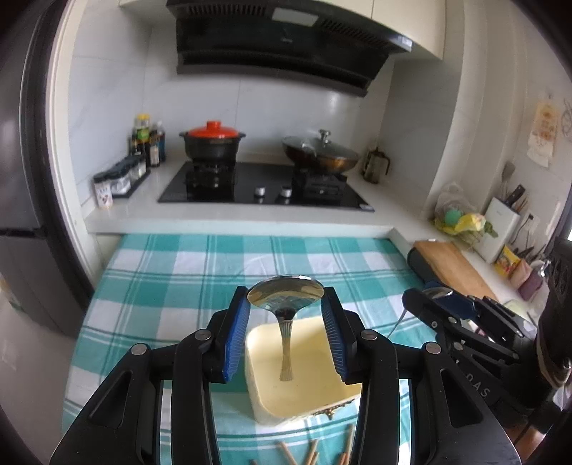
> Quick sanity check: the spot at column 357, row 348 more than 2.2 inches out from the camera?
yep
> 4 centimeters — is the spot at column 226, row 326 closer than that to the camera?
nope
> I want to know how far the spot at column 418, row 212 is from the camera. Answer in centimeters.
84 centimeters
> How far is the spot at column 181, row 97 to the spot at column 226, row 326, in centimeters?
111 centimeters
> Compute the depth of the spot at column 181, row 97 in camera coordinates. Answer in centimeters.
81 centimeters
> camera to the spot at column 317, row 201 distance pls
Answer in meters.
0.76 meters
